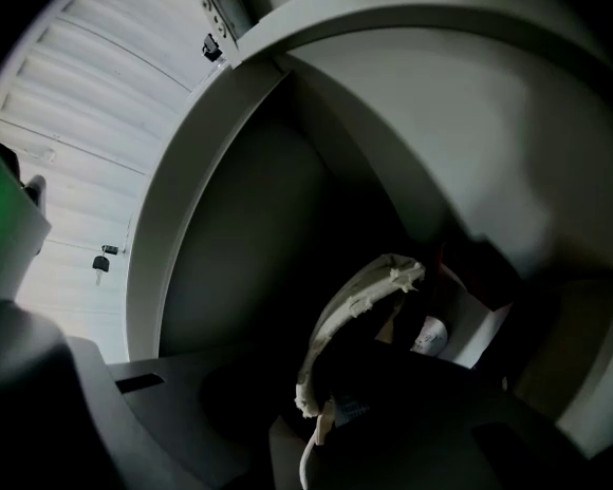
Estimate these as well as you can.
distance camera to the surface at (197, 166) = 6 centimeters.
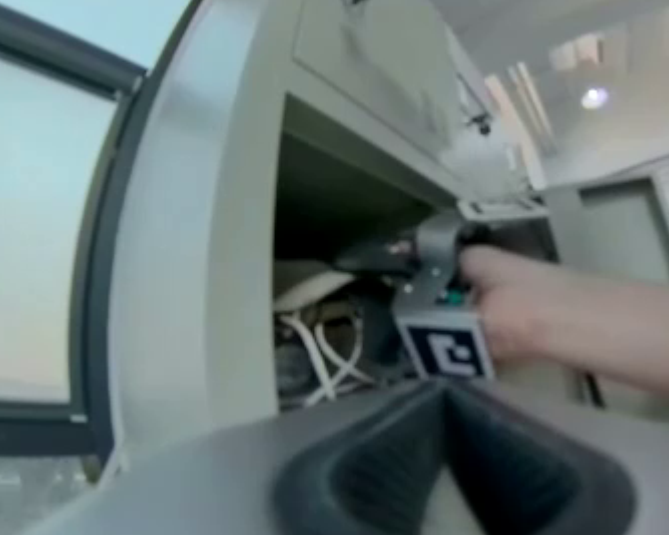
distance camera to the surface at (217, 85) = 18 centimeters.
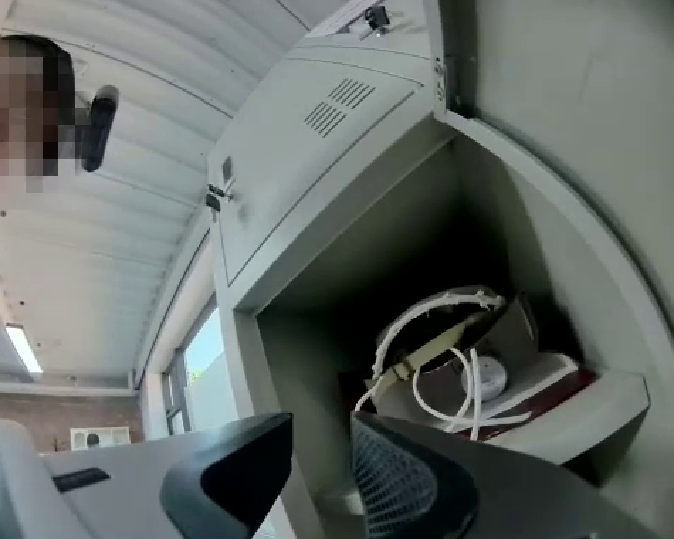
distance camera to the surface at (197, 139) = 119 centimeters.
